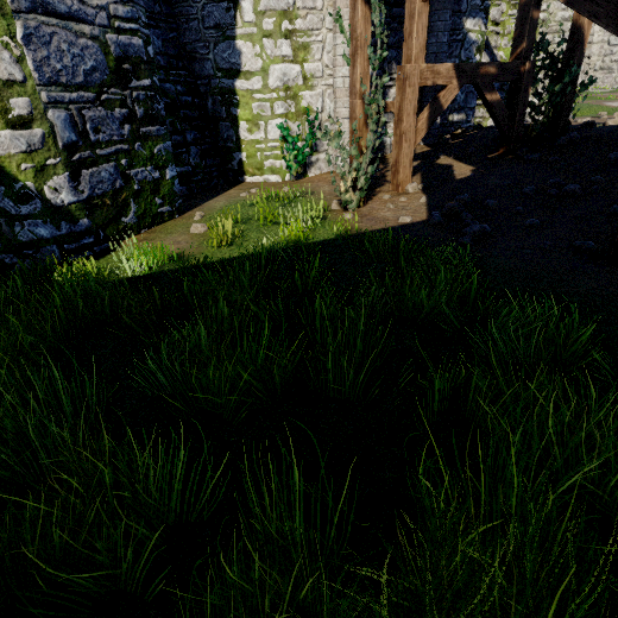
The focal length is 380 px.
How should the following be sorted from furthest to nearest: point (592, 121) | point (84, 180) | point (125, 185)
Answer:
point (592, 121) → point (125, 185) → point (84, 180)

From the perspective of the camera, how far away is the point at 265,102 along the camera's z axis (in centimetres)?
998

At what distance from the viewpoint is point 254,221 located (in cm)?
752

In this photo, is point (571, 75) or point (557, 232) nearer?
point (557, 232)

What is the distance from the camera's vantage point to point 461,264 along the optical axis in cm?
487

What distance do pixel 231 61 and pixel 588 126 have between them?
924 cm

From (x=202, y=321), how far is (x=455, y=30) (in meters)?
12.3

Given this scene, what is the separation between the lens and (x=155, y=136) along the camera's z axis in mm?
7111

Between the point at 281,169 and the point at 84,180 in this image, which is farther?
the point at 281,169

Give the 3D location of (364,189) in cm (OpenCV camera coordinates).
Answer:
(112, -248, 779)

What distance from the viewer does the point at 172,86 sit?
960 cm

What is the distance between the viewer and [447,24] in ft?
33.7

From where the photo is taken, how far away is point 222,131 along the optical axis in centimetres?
1079

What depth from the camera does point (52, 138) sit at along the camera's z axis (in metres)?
5.34

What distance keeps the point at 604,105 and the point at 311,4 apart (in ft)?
55.4

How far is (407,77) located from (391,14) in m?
4.14

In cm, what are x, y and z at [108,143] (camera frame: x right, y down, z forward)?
(-338, -281, 620)

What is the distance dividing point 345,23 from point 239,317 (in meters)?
9.15

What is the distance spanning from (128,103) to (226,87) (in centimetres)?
455

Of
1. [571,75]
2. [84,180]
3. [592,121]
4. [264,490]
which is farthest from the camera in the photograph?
[592,121]

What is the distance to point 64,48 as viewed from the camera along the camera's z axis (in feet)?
17.3

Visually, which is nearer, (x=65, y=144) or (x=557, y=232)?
(x=65, y=144)

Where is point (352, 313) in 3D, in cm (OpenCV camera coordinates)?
(42, 3, 380)
